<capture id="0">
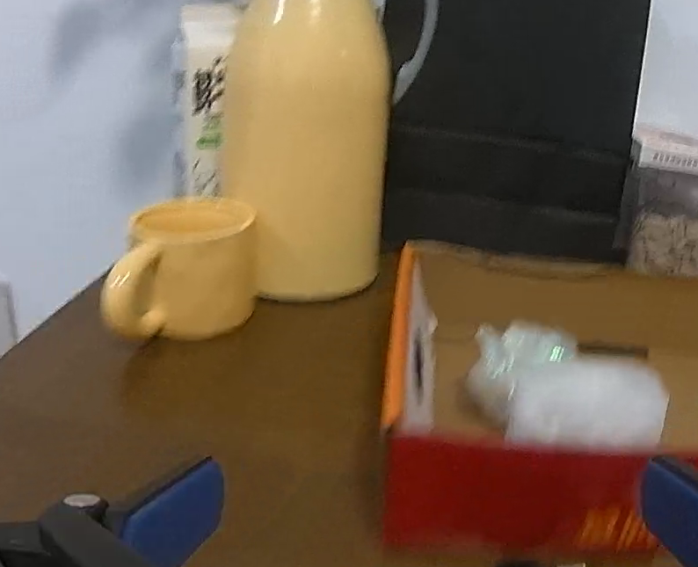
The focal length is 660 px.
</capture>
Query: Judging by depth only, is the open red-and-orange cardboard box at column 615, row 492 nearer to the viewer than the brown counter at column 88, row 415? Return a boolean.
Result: true
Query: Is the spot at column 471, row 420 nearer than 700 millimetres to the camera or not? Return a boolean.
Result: true
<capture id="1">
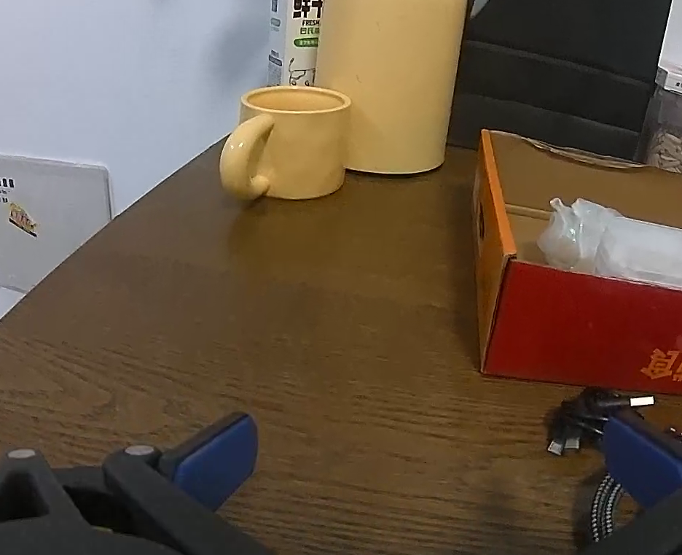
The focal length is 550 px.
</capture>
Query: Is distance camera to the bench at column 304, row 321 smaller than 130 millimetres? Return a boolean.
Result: false
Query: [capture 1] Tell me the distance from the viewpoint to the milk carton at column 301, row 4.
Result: 524 millimetres
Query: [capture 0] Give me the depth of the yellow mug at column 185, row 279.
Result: 448 millimetres
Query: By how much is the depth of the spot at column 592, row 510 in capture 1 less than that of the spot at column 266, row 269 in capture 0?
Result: 334 millimetres
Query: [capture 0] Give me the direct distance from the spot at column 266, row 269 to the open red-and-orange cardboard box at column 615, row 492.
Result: 337 millimetres
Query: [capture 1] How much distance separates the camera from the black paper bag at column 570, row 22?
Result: 522 millimetres
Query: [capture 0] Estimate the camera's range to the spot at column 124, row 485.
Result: 318 millimetres
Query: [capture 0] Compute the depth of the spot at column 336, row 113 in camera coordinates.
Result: 487 millimetres
